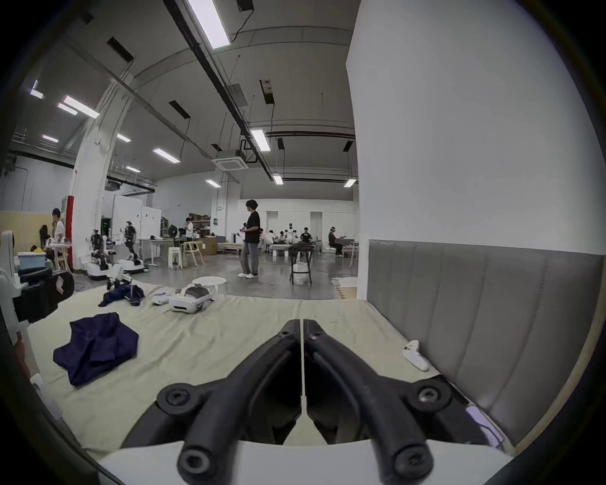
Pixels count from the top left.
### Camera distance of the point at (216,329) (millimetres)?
approx. 628 mm

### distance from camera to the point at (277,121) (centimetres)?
approx. 540.7 cm

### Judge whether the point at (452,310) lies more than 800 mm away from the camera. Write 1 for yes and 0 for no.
0

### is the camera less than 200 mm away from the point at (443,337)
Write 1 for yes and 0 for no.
0

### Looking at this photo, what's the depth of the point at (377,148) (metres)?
approx. 1.030 m

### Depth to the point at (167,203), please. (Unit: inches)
approx. 298.6 in

